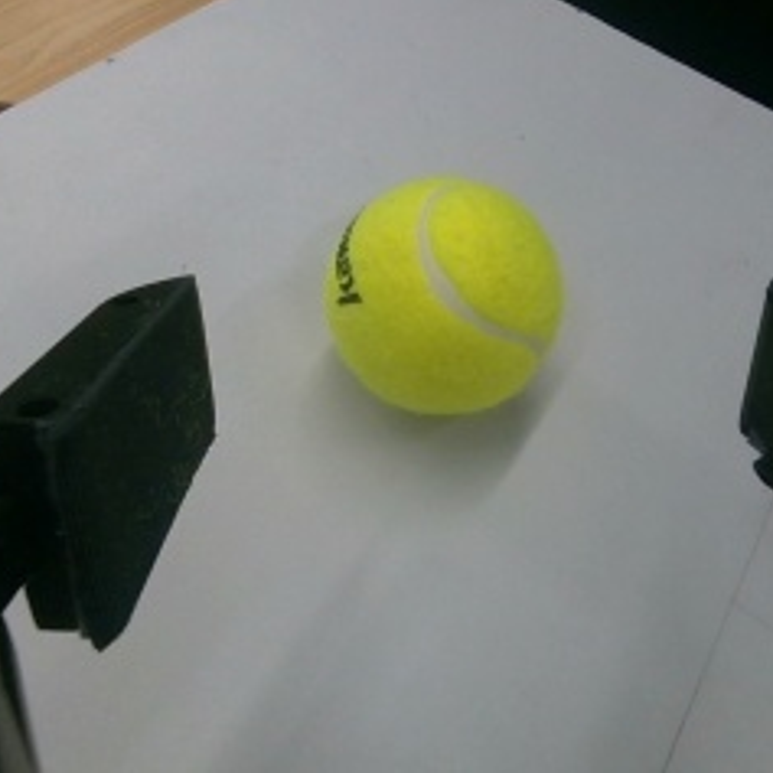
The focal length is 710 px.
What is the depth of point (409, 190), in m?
0.185
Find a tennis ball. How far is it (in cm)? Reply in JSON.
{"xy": [445, 285], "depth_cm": 17.2}
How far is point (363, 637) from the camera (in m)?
0.180
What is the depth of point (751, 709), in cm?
18.7
